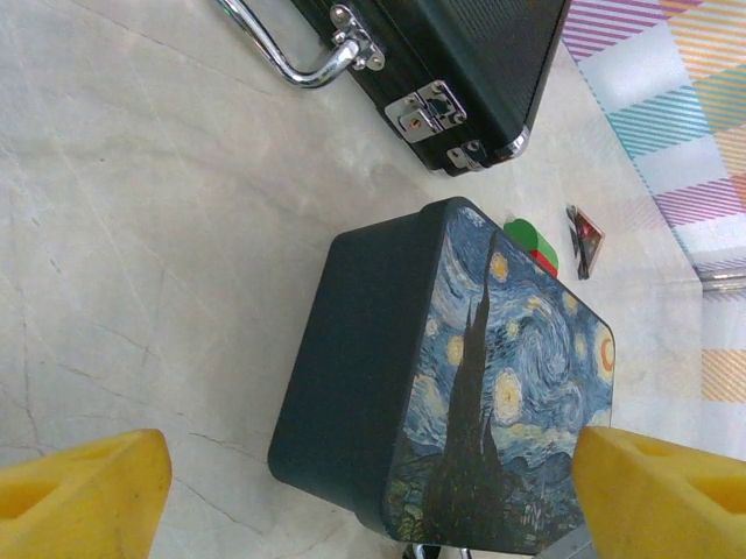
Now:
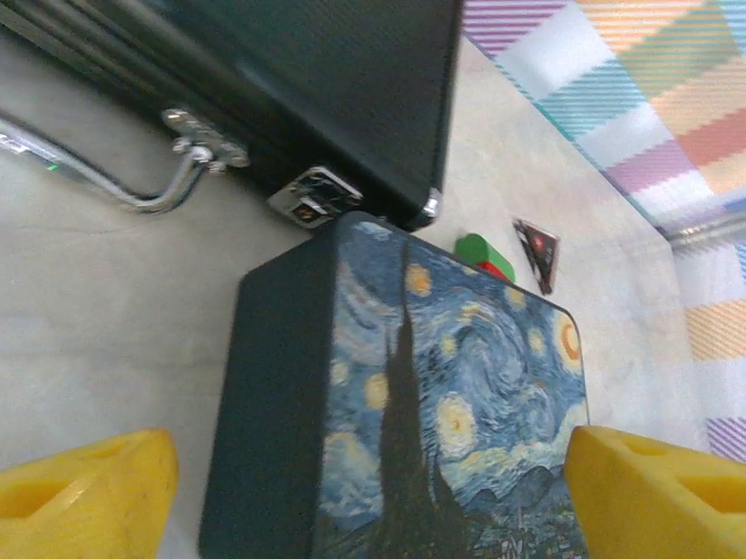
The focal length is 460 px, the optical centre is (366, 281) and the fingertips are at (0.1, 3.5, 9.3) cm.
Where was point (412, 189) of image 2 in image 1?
[506, 119]
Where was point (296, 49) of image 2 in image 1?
out of view
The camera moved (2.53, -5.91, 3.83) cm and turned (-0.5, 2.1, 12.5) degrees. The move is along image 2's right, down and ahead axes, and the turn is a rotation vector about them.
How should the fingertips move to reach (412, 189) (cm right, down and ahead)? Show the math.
Match in image 1: (506, 119)
Lens distortion: small
With the camera's turn undone = (506, 119) rotated by (0.5, -2.1, -12.5) degrees = (450, 91)
Disparity in y = 91 - 189 = -98 px
Pixels from centre = 91 - 281 = -190 px
Depth = (focal length * move down - pixels from centre * move ahead) / disparity = (460 * (-5.91) - (-190) * 3.83) / (-98) = (-2718.6 - (-727.7)) / (-98) = -1990.9 / (-98) = 20.3 cm
Right of the camera = (x - centre x) * depth / focal length = (412 - 366) * 20.3 / 460 = 2.0 cm
Down from the camera = (y - centre y) * depth / focal length = (189 - 281) * 20.3 / 460 = -4.1 cm
From the fingertips = (right, down, depth) - fingertips = (2.0, -4.1, 20.3) - (0.1, 3.5, 9.3) = (1.9, -7.6, 11.0) cm
Is that point where the fingertips would close? no
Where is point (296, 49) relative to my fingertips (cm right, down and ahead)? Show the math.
Match in image 1: out of view, so can't triangulate
Depth by eye ≈ 17.4 cm
Right of the camera = (x - centre x) * depth / focal length = (296 - 366) * 17.4 / 460 = -2.6 cm
Down from the camera = (y - centre y) * depth / focal length = (49 - 281) * 17.4 / 460 = -8.8 cm
From the fingertips = (right, down, depth) - fingertips = (-2.6, -8.8, 17.4) - (0.1, 3.5, 9.3) = (-2.7, -12.3, 8.1) cm
Is that point where the fingertips would close? no
